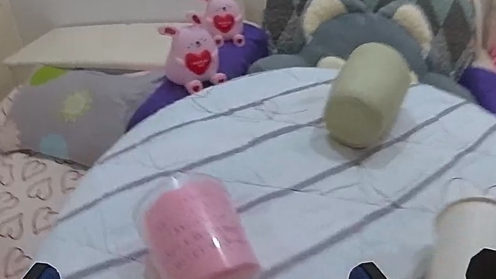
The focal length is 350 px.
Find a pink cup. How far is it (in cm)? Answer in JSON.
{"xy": [202, 253], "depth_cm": 18.7}
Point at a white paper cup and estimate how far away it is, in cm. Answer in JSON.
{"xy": [470, 223], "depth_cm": 16.7}
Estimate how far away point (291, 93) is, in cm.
39.7
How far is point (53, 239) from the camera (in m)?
0.266
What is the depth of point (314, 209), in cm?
26.6
